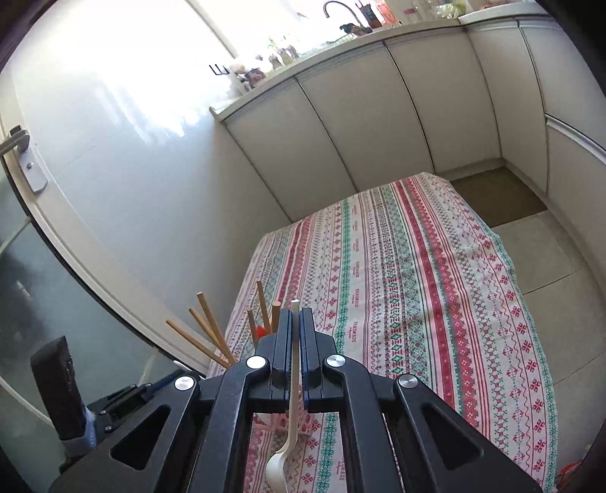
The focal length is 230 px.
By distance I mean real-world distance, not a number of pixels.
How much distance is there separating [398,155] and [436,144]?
0.191 metres

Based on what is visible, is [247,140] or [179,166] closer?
[179,166]

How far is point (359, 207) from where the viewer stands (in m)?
0.604

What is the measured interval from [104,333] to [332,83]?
1060 mm

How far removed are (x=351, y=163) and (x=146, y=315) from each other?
3.172ft

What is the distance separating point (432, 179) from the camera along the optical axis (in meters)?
0.528

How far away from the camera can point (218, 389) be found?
6.4cm

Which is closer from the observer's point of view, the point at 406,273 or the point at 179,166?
the point at 406,273

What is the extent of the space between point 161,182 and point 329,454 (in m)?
0.774

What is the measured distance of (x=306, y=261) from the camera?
0.556 metres

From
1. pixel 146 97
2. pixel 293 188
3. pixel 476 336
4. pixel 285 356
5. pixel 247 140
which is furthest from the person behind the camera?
pixel 293 188

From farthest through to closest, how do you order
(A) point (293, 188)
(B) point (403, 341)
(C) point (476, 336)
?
(A) point (293, 188) → (B) point (403, 341) → (C) point (476, 336)

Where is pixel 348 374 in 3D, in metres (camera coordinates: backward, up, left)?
(-0.070, -0.043, -0.016)

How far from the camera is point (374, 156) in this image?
950 mm

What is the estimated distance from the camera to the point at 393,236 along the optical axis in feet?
1.528

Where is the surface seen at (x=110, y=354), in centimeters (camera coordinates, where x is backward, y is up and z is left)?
(-27.6, -19.0, 34.7)

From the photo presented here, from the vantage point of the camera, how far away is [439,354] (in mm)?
250

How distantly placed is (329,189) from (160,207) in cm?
77.4

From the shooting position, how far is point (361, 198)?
62.7 cm

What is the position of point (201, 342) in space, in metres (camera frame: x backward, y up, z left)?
(-0.460, -0.215, 0.231)

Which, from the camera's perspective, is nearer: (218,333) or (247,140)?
(218,333)

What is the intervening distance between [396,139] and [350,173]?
0.270m

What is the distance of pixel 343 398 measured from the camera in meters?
0.063
